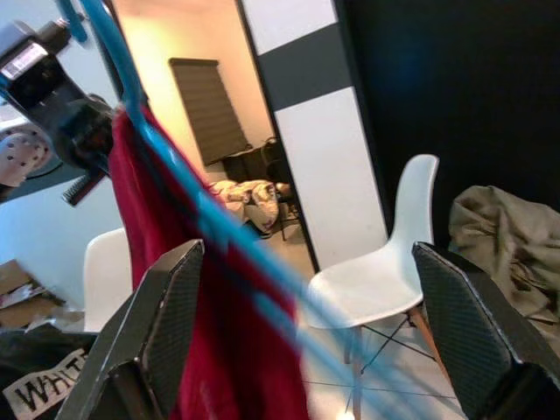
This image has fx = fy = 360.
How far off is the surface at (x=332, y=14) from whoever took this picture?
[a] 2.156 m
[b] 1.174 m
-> b
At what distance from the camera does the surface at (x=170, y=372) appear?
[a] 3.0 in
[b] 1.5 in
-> a
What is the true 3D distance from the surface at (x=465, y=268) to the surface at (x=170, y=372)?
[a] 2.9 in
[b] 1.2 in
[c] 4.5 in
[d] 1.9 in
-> a
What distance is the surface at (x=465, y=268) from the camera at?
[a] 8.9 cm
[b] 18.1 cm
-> a
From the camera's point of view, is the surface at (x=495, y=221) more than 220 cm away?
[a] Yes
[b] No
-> b
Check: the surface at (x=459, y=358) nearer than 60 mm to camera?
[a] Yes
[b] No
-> b
